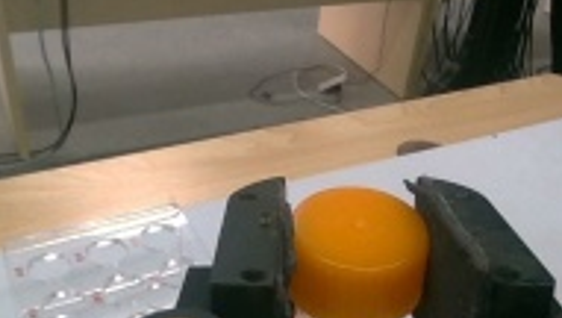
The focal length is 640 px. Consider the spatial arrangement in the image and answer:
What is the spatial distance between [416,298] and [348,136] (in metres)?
0.447

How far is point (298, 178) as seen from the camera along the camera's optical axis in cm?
48.5

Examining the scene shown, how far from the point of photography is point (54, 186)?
1.482 feet

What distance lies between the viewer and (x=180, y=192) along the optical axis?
456 millimetres

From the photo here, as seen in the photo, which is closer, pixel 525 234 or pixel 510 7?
pixel 525 234

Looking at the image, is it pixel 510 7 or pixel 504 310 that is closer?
pixel 504 310

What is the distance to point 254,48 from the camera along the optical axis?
7.594 ft

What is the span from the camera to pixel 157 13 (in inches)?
61.61

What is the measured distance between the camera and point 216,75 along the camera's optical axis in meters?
2.110

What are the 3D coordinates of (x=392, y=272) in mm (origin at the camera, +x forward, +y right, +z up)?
(94, 17, -17)

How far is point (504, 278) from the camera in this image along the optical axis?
0.076 meters

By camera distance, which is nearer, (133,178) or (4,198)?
(4,198)

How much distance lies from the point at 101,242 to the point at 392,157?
10.50 inches

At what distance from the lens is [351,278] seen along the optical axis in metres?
0.093

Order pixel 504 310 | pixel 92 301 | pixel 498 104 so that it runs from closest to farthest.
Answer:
pixel 504 310 < pixel 92 301 < pixel 498 104

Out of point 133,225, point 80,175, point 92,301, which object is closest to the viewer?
point 92,301

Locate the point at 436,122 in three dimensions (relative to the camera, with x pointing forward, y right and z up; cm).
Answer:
(57.7, 13.9, 3.2)

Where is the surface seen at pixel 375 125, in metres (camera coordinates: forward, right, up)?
(0.565, 0.082, 0.029)

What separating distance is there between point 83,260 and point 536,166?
1.181 ft

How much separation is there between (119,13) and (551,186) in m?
1.248

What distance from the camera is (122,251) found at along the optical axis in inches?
10.65

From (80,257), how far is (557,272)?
28.4 cm

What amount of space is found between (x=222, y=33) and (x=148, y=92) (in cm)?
52.5
